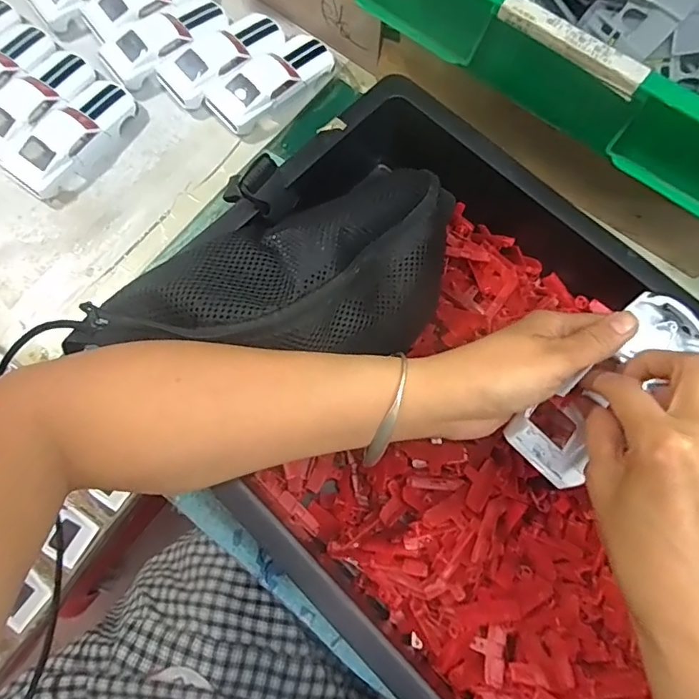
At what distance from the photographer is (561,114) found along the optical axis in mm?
382

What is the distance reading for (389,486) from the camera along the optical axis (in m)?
0.377

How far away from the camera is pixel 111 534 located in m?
0.570

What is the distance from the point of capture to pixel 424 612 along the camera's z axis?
36.9 centimetres

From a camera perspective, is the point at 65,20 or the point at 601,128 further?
the point at 65,20

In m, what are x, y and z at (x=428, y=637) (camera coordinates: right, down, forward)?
(0.050, 0.188, 0.367)

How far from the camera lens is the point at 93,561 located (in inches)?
21.95

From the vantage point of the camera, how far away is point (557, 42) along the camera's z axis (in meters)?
0.313

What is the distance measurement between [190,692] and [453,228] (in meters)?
0.426

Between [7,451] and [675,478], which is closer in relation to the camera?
[7,451]

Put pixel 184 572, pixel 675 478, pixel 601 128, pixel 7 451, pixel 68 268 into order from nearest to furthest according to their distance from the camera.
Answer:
pixel 7 451 → pixel 675 478 → pixel 601 128 → pixel 68 268 → pixel 184 572

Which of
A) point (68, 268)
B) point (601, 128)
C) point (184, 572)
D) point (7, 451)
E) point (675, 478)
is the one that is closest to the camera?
point (7, 451)

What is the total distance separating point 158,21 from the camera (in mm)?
451

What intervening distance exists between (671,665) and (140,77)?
561mm

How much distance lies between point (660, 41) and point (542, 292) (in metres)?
0.182

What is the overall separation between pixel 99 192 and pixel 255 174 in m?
0.202

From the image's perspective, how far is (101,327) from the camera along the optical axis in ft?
1.019

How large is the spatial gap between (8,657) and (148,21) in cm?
66.4

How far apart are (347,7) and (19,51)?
0.315m

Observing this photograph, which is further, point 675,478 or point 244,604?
point 244,604

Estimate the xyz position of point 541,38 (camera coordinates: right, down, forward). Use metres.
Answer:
(0.122, -0.199, 0.316)

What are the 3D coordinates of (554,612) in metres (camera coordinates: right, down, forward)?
(0.131, 0.168, 0.365)

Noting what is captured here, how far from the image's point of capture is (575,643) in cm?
35.8
